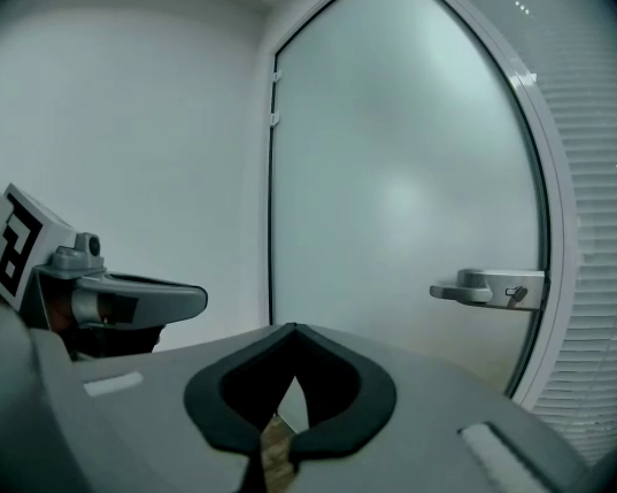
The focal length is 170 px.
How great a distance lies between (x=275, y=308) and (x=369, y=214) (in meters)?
0.597

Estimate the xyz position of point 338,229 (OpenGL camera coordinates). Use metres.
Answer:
(0.087, 0.050, -0.501)

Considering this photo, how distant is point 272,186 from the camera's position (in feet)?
2.531

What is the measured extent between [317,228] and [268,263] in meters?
0.336

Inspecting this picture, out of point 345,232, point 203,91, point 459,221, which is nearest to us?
point 459,221

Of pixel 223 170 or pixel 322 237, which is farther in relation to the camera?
pixel 223 170

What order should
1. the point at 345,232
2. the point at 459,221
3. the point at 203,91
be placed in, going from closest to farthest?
the point at 459,221, the point at 345,232, the point at 203,91

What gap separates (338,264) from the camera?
0.505m

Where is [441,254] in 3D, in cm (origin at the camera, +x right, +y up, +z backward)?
(26.0, -1.7, -29.5)

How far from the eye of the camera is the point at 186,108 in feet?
2.123

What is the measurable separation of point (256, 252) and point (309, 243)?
1.070 feet

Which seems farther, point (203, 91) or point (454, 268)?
point (203, 91)

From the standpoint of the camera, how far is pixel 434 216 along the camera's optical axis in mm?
302

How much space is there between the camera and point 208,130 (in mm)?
735

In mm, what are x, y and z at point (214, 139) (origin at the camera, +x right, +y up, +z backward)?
(-496, 570, -758)

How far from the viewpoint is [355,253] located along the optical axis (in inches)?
18.00

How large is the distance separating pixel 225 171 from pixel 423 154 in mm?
864

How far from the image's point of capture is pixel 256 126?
79.9 centimetres

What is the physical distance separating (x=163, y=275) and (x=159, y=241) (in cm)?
15.4

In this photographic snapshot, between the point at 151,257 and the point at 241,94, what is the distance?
1.067 metres

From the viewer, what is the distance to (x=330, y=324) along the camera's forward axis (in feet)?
1.728

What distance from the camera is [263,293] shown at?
0.795 m

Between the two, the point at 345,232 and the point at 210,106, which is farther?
the point at 210,106
